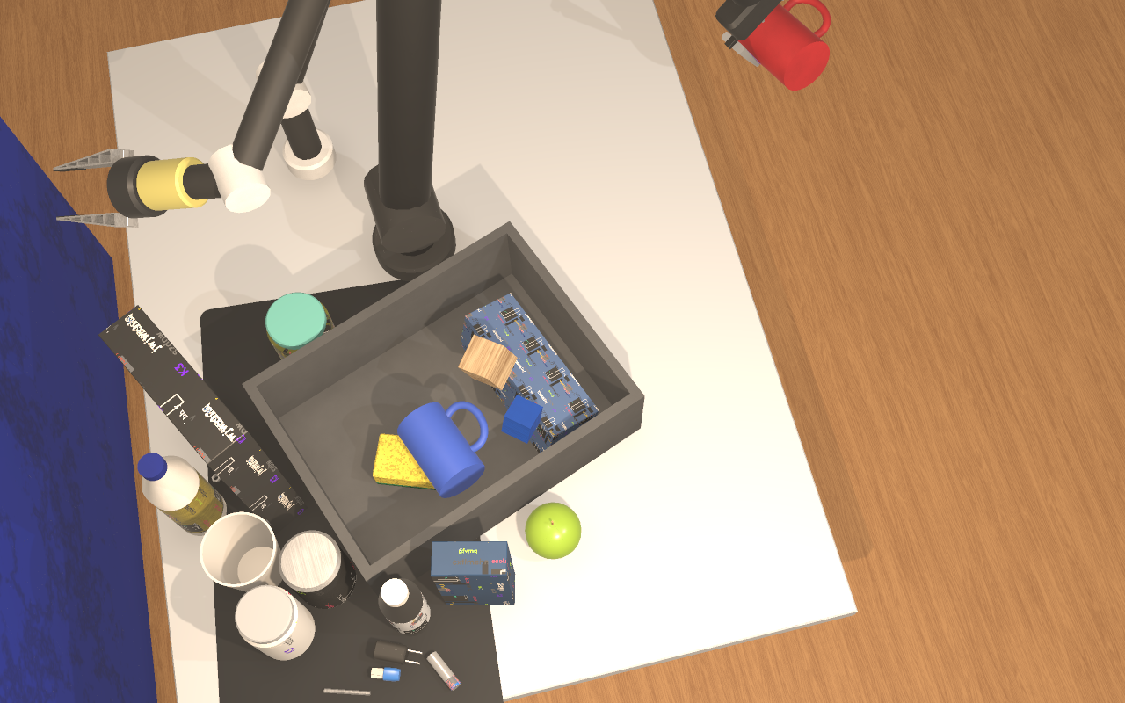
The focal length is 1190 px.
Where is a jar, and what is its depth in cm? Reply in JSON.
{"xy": [274, 622], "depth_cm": 136.6}
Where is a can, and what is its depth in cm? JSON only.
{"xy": [317, 569], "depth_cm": 140.1}
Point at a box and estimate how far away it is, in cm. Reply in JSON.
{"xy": [532, 370], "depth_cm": 152.5}
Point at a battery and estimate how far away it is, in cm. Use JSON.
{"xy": [443, 670], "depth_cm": 144.6}
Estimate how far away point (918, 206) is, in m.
2.398
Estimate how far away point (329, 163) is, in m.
1.721
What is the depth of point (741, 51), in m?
1.462
